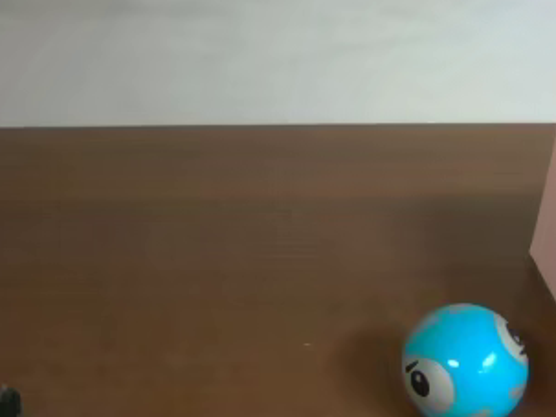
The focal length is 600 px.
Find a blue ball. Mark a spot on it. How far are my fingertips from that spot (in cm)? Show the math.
Where the fingertips would meet: pixel (313, 416), depth ~ 9.5 cm
Blue ball: pixel (467, 362), depth ~ 26.4 cm
Ahead = object depth - fingertip depth = 26.4 - 9.5 = 16.9 cm
Right of the fingertips ~ 6.6 cm
Down from the fingertips ~ 3.6 cm
Distance = sqrt(ahead**2 + right**2 + down**2) = sqrt(16.9**2 + 6.6**2 + 3.6**2) = 18.5 cm
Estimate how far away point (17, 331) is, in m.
0.350
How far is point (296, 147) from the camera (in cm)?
57.5
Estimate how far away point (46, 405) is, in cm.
30.3
